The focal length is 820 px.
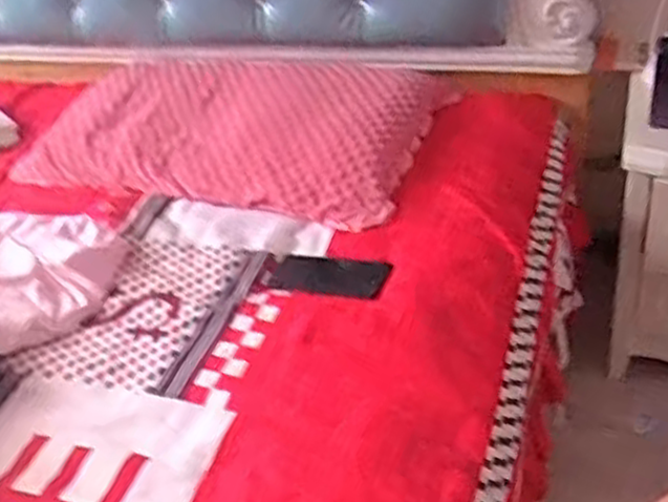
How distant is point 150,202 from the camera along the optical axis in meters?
1.357

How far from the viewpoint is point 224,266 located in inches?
47.42

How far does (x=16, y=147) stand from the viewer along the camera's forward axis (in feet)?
5.220

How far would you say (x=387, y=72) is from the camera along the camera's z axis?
1480mm

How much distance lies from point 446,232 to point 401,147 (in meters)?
0.209

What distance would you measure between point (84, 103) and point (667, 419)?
119.0 cm

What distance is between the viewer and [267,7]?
1548 millimetres

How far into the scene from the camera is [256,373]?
39.63 inches

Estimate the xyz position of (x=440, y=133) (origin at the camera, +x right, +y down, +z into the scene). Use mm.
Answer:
(178, -194, 1367)

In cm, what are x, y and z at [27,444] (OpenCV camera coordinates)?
(-36.0, 22.8, 97.5)

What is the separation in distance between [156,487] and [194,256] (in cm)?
43.3

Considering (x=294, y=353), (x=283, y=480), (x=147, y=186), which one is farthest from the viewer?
(x=147, y=186)

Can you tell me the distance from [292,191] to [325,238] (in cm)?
11.2

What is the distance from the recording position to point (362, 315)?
3.531 feet

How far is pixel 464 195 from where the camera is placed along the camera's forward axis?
48.28 inches

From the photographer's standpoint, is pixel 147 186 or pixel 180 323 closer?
pixel 180 323

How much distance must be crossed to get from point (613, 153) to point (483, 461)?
0.914 m

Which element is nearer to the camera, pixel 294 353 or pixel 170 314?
pixel 294 353

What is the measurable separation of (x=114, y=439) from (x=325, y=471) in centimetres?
26.6

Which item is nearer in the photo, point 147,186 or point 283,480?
point 283,480

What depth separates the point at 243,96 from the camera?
1464mm

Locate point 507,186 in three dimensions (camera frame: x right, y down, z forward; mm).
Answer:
(260, -97, 1228)

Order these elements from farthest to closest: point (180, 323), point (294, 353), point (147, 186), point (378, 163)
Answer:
point (147, 186) > point (378, 163) > point (180, 323) > point (294, 353)
